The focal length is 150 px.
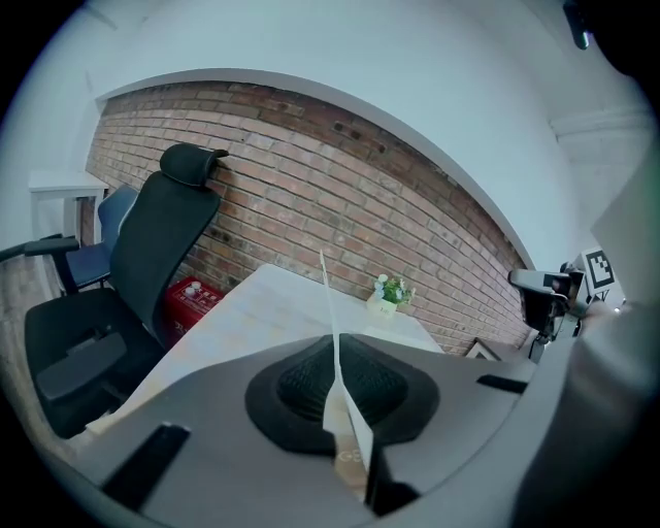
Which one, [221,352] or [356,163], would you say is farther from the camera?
[356,163]

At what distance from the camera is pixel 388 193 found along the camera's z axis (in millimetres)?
584

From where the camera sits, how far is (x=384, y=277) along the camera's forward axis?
57.8cm

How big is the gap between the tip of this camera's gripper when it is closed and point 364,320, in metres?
0.486

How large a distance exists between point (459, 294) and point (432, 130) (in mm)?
841

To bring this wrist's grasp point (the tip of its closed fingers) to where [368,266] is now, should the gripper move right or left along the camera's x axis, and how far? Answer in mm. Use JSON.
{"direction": "right", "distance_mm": 152}

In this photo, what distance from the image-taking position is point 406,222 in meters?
0.621

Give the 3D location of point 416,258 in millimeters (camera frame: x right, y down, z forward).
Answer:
(390, -18, 668)

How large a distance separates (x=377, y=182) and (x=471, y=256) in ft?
2.191

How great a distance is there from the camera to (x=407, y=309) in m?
0.740

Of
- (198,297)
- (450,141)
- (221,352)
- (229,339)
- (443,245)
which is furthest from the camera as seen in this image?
(443,245)

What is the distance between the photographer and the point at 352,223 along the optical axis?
23.91 inches

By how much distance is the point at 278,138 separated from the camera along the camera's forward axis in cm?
49.6

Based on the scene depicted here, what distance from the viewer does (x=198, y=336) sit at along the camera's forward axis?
0.714 feet

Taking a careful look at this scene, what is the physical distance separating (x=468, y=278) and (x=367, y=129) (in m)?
0.932

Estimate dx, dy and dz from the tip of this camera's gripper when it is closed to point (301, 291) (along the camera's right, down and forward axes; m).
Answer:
(-0.116, 0.052, 0.439)

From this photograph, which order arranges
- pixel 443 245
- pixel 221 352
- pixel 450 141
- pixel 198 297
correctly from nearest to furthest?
pixel 221 352 < pixel 450 141 < pixel 198 297 < pixel 443 245

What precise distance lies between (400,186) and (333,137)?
1.089 ft

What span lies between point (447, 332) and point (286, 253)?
107.3 cm

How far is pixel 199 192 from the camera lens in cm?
38.4

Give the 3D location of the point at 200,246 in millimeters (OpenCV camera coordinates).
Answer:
(-590, -69, 579)

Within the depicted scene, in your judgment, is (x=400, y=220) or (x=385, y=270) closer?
(x=400, y=220)

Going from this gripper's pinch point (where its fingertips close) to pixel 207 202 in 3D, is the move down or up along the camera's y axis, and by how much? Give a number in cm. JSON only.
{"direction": "up", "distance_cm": 23.3}

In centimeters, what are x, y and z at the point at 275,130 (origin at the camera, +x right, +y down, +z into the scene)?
(-21.9, -51.9, 48.4)

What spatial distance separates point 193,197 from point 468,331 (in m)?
1.662

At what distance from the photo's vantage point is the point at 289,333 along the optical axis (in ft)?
1.116

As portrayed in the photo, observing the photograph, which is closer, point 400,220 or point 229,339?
point 229,339
